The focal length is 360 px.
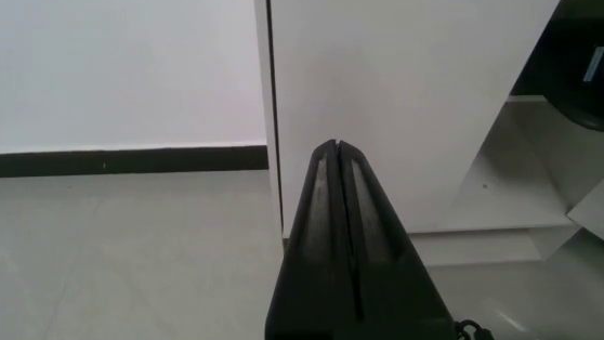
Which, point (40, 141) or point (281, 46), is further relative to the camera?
point (40, 141)

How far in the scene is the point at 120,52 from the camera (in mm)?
616

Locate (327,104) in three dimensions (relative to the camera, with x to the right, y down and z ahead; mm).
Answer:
(26, -70, 370)

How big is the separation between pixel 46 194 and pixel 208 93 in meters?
0.442

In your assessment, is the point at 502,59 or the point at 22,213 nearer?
the point at 502,59

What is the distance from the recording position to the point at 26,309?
62.9 centimetres

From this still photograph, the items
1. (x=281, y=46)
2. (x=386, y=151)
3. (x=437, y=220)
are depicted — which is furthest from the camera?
(x=437, y=220)

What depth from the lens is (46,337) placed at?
60.1 centimetres

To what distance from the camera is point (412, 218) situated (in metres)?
0.542

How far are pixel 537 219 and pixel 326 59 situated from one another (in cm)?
50.6

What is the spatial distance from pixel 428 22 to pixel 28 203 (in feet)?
2.834

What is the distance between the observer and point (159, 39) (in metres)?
0.602

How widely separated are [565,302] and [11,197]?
1.169 metres

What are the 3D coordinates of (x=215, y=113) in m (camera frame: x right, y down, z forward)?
(-0.177, -0.116, 0.714)

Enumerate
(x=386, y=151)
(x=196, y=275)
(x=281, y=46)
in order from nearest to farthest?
(x=281, y=46)
(x=386, y=151)
(x=196, y=275)

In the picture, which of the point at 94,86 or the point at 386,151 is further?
the point at 94,86

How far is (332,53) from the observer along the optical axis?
32.8 centimetres

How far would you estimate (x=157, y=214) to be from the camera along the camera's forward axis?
74.1cm

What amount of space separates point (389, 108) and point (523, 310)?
1.749ft

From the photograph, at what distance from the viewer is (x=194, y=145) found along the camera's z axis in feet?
2.513

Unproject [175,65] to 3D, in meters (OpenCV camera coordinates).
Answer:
(-0.231, -0.191, 0.636)

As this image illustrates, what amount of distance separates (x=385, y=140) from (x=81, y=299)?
0.616 meters

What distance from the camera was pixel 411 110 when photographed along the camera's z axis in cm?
38.4
